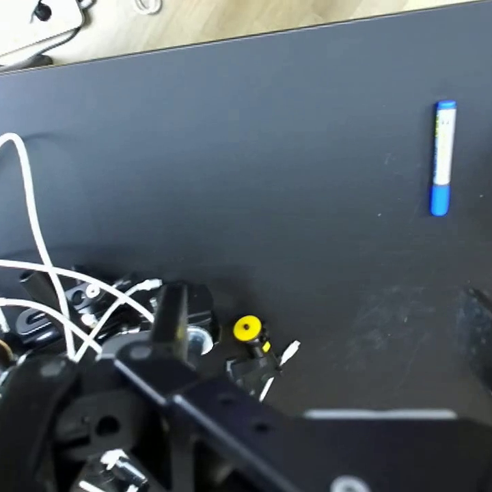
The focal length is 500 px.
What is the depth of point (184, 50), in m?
0.512
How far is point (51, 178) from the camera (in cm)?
56.0
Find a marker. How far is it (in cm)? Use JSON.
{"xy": [445, 111], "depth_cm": 54.0}
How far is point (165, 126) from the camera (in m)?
0.541
